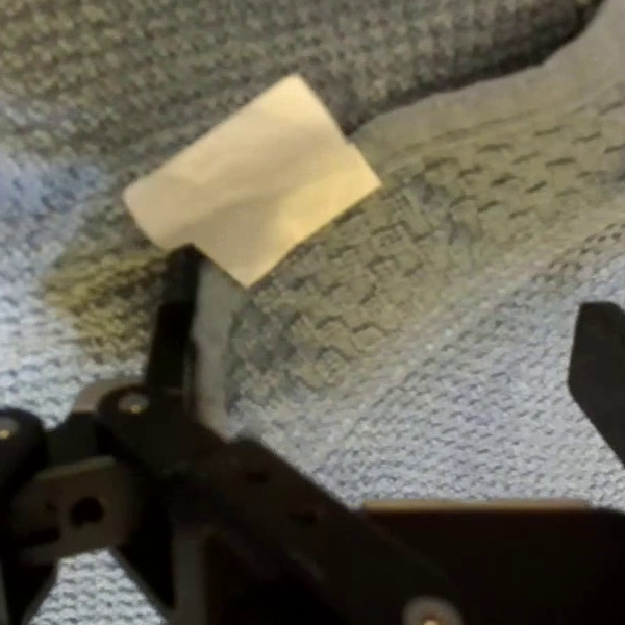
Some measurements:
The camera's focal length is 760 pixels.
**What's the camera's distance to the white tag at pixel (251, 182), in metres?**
0.145 metres

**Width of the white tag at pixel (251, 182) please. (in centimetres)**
4.0 centimetres

